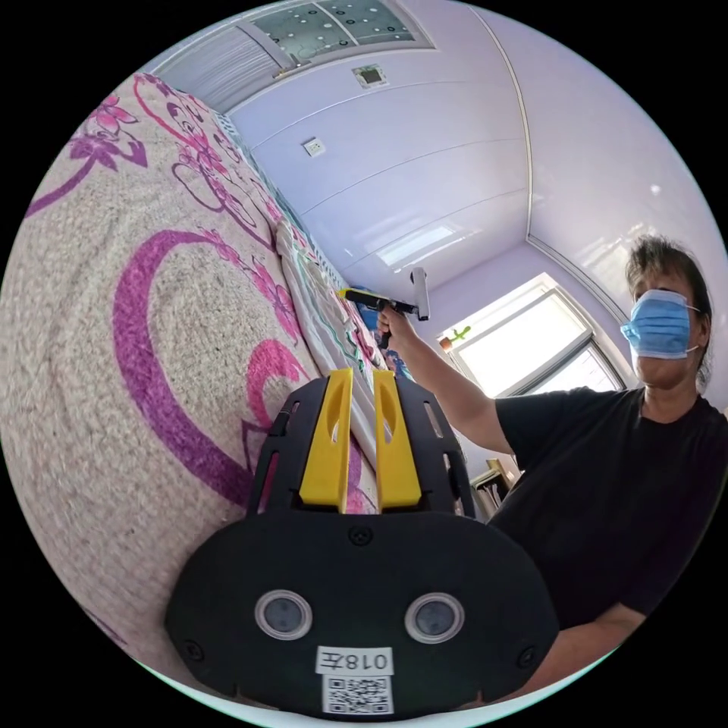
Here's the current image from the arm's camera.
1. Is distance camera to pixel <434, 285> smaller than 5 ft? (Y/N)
N
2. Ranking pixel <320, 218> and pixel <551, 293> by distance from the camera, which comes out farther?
pixel <551, 293>
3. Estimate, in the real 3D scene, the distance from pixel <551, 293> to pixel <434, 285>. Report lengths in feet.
about 5.4 ft
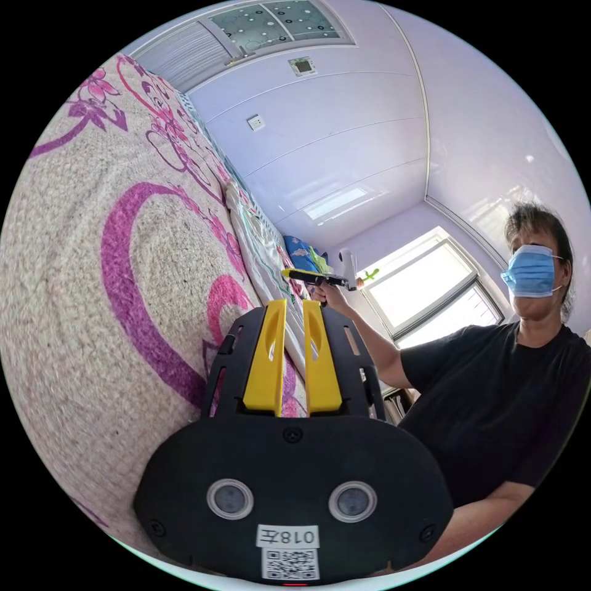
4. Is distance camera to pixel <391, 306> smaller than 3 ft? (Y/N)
N
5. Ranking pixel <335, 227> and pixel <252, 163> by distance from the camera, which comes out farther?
pixel <335, 227>
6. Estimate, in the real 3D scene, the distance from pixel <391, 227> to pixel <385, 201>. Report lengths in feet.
about 1.6 ft
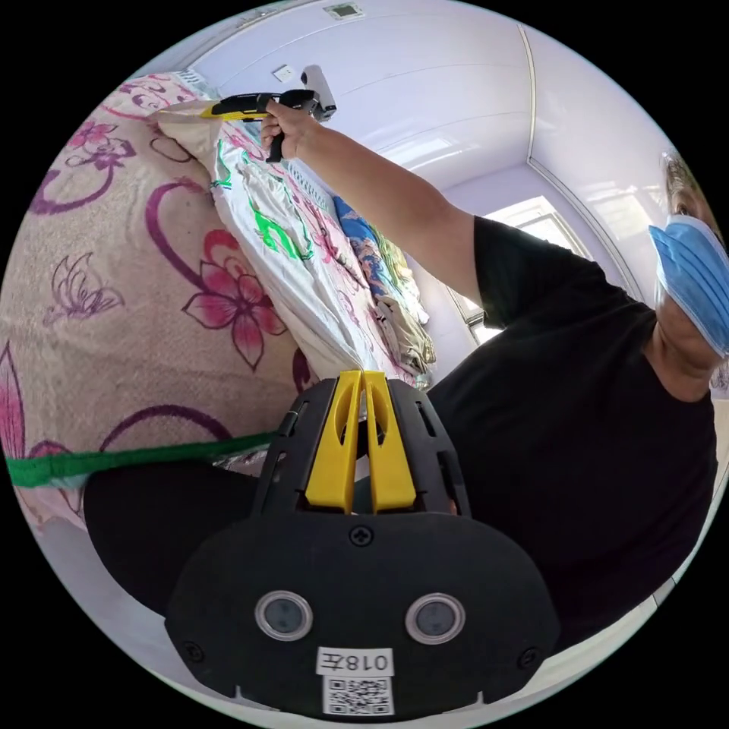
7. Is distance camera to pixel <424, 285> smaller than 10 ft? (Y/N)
Y
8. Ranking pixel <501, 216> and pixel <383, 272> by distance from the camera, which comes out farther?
pixel <501, 216>
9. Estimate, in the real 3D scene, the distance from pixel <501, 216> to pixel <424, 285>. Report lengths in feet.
about 4.7 ft
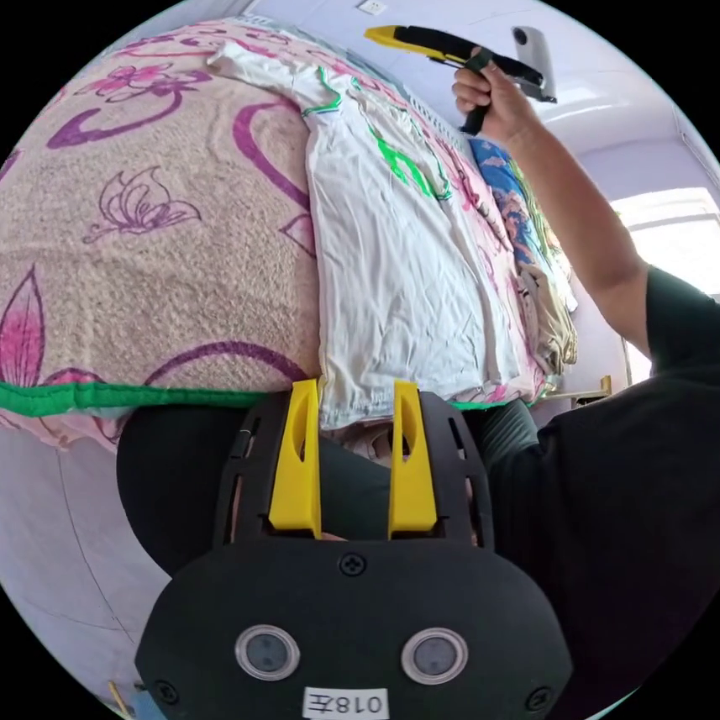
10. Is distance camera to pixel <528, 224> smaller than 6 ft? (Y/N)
Y
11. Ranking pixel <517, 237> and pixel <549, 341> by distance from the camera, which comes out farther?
pixel <517, 237>
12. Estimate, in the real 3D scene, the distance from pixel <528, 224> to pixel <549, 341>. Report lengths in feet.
about 2.8 ft
